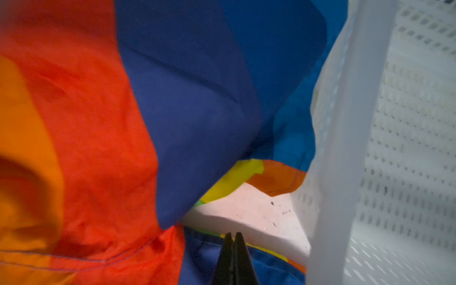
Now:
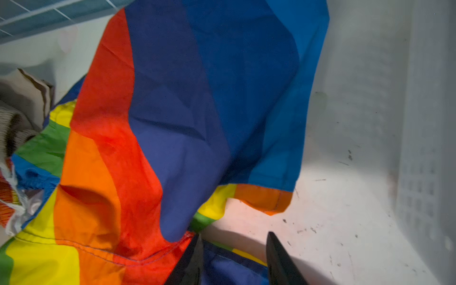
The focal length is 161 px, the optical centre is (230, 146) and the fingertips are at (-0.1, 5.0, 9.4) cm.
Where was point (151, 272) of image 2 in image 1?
[117, 274]
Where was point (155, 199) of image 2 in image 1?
[143, 173]
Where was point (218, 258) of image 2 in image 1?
[206, 246]
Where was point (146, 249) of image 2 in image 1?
[125, 243]
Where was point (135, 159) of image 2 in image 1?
[110, 114]
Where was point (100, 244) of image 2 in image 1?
[22, 243]
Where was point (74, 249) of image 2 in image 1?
out of view
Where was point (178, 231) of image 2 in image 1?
[176, 216]
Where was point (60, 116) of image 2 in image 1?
out of view
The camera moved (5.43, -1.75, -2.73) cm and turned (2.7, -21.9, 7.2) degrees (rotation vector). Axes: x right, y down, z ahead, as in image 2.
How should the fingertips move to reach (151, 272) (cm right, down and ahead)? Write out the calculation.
Match in image 1: (117, 274)
Lens distortion: small
Without the rotation = (117, 274) rotated by (-2.7, 21.9, -7.2) degrees = (204, 274)
Parallax in x = 204 - 151 = 53 px
Pixels from centre = 204 - 230 = -26 px
Depth = (focal length · move right - pixels from centre · move ahead) / parallax = (161 · 5.43 - (-26) · (-2.73)) / 53 = (874.23 - 70.98) / 53 = 803.25 / 53 = 15.2 cm
Right of the camera ≈ -7.5 cm
Down from the camera ≈ 11.2 cm
Offset = (right, down, depth) - fingertips = (-7.5, 11.2, 15.2) - (-0.1, 5.0, 9.4) = (-7.4, 6.2, 5.8) cm
Between the fingers? no
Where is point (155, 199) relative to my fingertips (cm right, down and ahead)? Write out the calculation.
Match in image 1: (143, 173)
Lens distortion: small
Without the rotation = (143, 173) rotated by (-2.7, 21.9, -7.2) degrees = (215, 183)
Parallax in x = 215 - 155 = 60 px
Pixels from centre = 215 - 230 = -15 px
Depth = (focal length · move right - pixels from centre · move ahead) / parallax = (161 · 5.43 - (-15) · (-2.73)) / 60 = (874.23 - 40.95) / 60 = 833.28 / 60 = 13.9 cm
Right of the camera ≈ -6.5 cm
Down from the camera ≈ 4.3 cm
Offset = (right, down, depth) - fingertips = (-6.5, 4.3, 13.9) - (-0.1, 5.0, 9.4) = (-6.4, -0.7, 4.5) cm
Between the fingers? no
